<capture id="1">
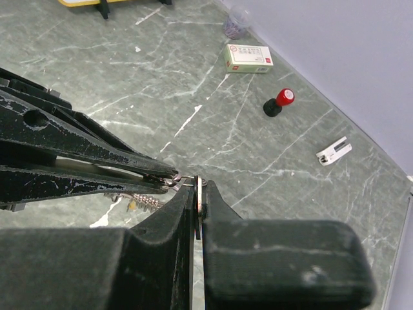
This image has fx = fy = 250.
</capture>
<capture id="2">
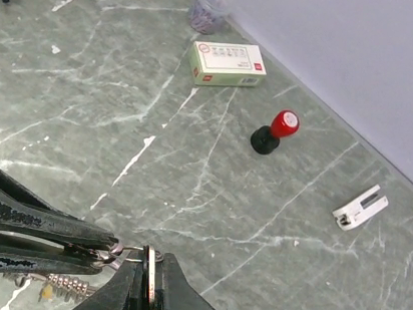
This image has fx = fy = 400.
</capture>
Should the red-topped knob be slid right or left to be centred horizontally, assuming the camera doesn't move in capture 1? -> left
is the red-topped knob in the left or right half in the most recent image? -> right
